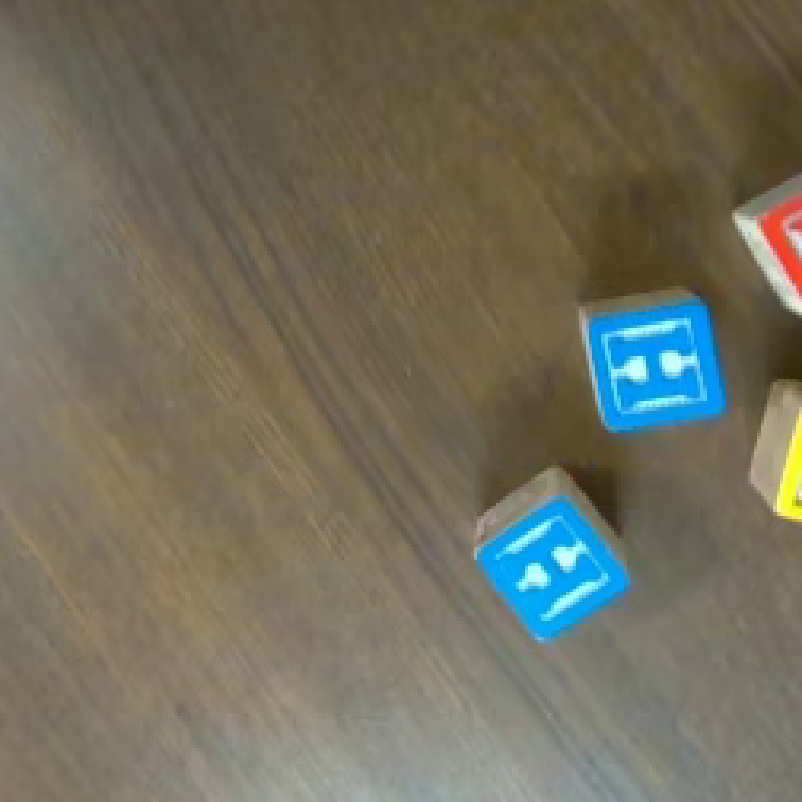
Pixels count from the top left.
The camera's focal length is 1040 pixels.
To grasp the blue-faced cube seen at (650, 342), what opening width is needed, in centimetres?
roughly 3 centimeters
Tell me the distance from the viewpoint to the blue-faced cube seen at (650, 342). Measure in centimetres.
The camera is 26 centimeters from the blue-faced cube seen at (650, 342).
